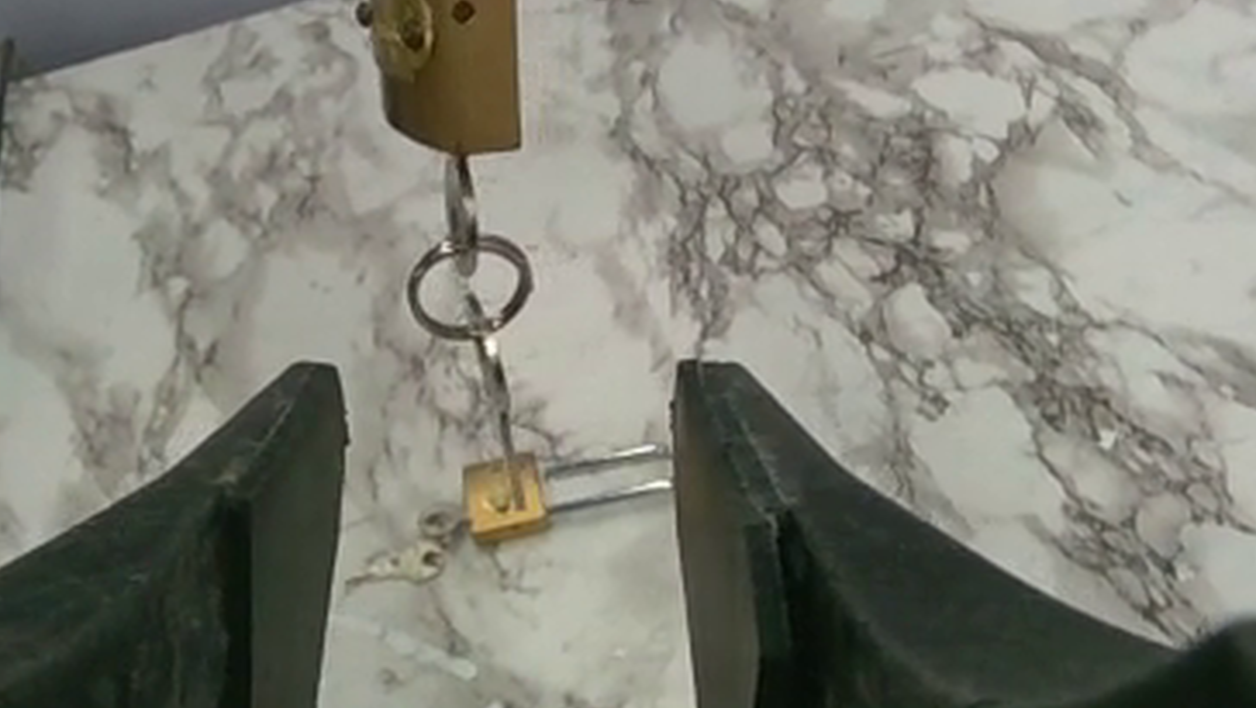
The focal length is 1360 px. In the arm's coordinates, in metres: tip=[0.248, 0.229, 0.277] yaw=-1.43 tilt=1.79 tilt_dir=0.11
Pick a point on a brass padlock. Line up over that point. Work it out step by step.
Brass padlock: pixel (446, 15)
Where the gripper would land: below the picture
Offset right in the picture ≈ 0.000 m
Offset up in the picture ≈ 0.013 m
Picture right, in the arm's axes = (cos(yaw), sin(yaw)) = (cos(-1.43), sin(-1.43)) = (0.140, -0.990)
Picture up, in the arm's axes = (-sin(yaw), cos(yaw)) = (0.990, 0.140)
Move = offset right * picture right + offset up * picture up = 0.000 * (0.140, -0.990) + 0.013 * (0.990, 0.140) = (0.013, 0.002) m
New position = tip + move = (0.248, 0.229) + (0.013, 0.002) = (0.261, 0.231) m
Length of the move = sqrt(0.013^2 + 0.002^2) = 0.013 m
Lined up to begin with (within 0.02 m)? 0.013 < 0.02, so yes
